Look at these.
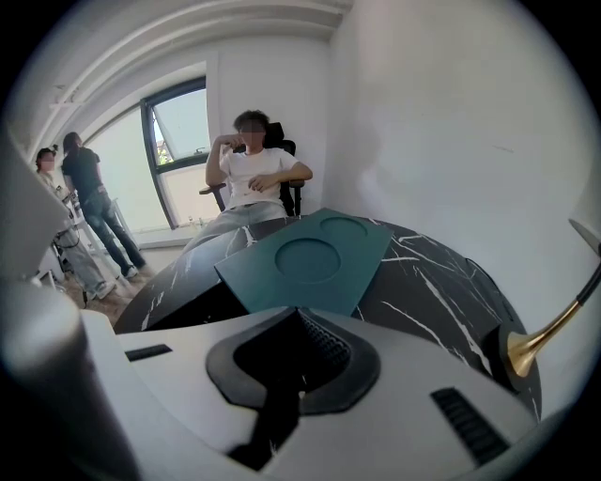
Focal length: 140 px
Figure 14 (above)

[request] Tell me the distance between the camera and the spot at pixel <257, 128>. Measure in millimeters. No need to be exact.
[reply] Around 778 mm.
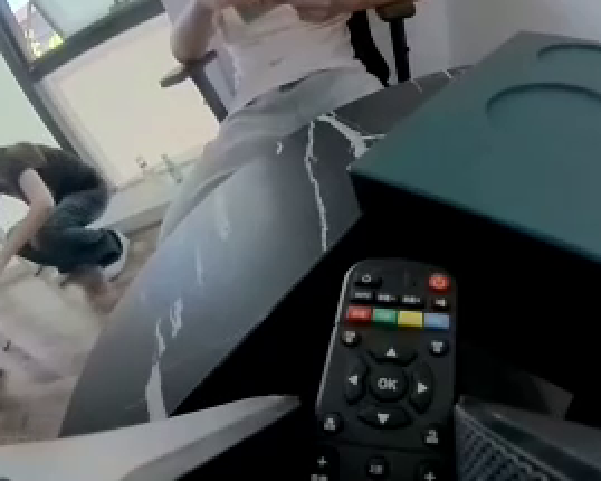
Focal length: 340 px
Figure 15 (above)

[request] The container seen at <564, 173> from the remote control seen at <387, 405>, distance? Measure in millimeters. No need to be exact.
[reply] Around 113 mm.
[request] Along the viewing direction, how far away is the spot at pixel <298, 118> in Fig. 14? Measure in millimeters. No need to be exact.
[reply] Around 984 mm.
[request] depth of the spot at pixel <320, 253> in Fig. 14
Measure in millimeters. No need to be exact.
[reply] Around 178 mm.
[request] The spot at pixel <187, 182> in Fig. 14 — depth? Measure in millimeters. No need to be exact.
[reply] Around 1370 mm.
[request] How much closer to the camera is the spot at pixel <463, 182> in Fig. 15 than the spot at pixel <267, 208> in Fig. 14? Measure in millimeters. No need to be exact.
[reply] 609 mm.
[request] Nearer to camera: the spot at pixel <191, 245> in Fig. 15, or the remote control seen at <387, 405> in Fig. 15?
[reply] The remote control seen at <387, 405> in Fig. 15.
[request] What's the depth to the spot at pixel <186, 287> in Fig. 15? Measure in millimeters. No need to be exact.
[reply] Around 246 mm.
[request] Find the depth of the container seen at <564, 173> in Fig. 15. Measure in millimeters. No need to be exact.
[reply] Around 108 mm.
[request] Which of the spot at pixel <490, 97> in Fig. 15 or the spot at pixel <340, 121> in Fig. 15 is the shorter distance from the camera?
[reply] The spot at pixel <490, 97> in Fig. 15.
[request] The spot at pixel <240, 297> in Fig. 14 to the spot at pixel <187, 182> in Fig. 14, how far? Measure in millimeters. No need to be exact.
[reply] Around 1952 mm.
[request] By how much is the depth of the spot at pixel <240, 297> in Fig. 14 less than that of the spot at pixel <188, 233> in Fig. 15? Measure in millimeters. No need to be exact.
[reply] 169 mm.
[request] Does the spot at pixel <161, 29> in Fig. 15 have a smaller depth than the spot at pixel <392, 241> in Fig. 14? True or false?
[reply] False.
